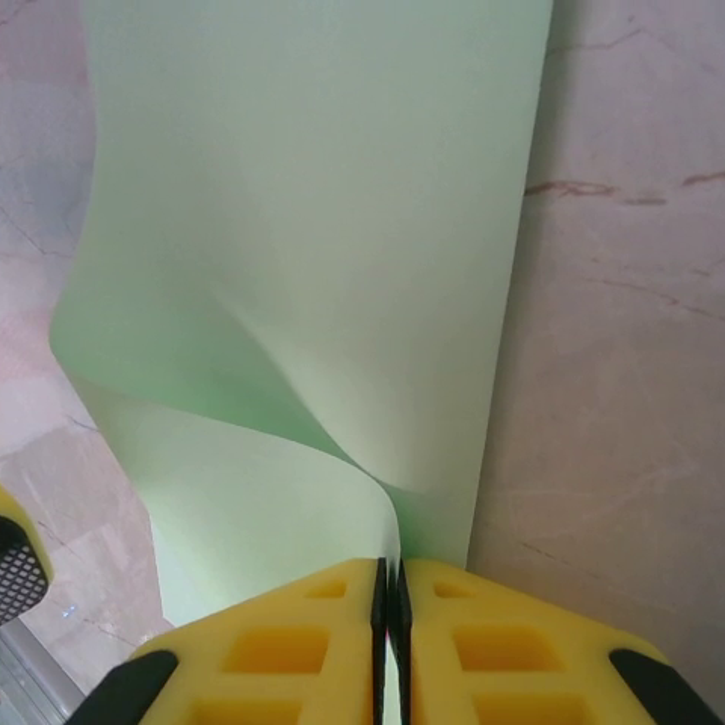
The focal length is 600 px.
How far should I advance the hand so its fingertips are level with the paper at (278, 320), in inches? About 0.9in.
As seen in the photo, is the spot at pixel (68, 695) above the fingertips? No.
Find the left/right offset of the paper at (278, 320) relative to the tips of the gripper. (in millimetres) 18mm left, more or less.
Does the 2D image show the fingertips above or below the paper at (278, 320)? In the 2D image, the fingertips are below the paper at (278, 320).
